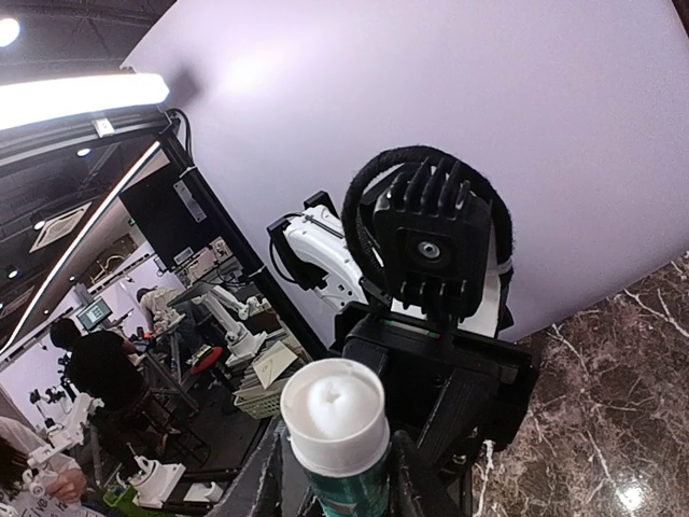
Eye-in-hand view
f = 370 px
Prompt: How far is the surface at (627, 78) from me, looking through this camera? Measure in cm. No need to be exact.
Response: 45cm

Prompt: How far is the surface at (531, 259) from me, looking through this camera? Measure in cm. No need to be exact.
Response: 61cm

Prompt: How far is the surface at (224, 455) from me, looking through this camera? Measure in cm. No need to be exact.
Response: 225cm

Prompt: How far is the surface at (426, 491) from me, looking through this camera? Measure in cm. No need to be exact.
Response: 6cm

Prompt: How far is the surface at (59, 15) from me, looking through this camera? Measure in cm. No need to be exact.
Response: 167cm

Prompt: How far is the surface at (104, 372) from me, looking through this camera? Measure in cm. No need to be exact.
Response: 213cm

